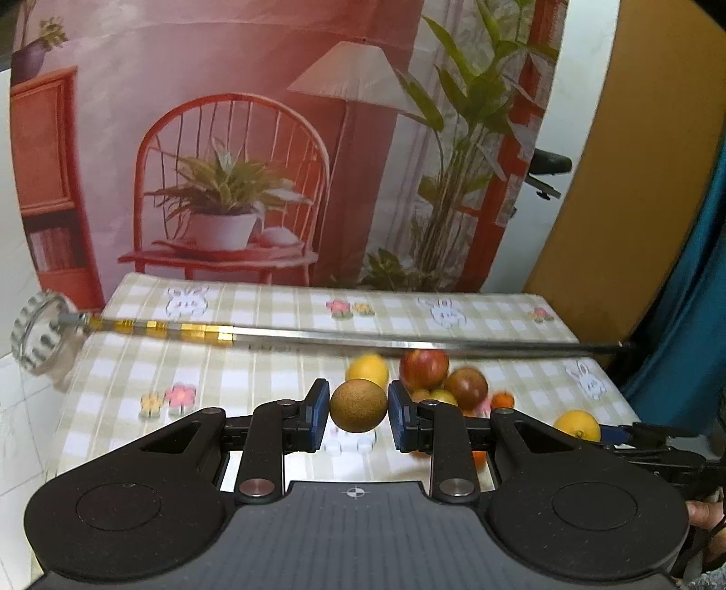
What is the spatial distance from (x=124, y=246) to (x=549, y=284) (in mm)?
1004

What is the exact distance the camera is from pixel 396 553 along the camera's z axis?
0.044 meters

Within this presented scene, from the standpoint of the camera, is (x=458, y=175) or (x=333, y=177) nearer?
(x=333, y=177)

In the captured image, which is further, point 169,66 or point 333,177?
point 333,177

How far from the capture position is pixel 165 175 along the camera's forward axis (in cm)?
55.6

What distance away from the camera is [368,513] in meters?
0.054

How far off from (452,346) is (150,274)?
2.155 ft

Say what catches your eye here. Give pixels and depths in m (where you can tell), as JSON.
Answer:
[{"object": "long metal rod", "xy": [363, 338], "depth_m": 0.489}, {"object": "printed backdrop", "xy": [272, 159], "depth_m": 0.607}, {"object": "blue curtain", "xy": [681, 318]}, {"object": "round brown fruit", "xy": [359, 402], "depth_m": 0.142}, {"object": "apple", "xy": [424, 368], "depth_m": 0.435}]

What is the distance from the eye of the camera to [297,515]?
53 millimetres

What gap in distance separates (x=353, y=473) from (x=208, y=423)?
0.302 metres

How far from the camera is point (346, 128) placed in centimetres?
60.2

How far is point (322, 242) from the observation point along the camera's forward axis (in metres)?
0.764

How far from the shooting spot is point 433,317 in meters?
0.609

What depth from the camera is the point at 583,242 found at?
64.8 centimetres

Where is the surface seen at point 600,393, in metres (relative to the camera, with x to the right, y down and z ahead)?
(0.465, 0.164, 0.510)

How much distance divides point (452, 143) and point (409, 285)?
1.260 feet

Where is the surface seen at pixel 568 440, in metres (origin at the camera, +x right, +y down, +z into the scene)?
(0.056, 0.035, 0.072)

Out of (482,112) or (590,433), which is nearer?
(590,433)
